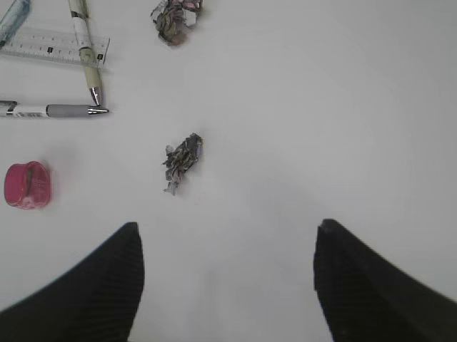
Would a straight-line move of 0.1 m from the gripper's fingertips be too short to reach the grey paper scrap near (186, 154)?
Yep
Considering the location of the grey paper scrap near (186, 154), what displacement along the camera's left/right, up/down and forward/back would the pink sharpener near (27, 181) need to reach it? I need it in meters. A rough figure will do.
0.13 m right, 0.02 m up, 0.00 m forward
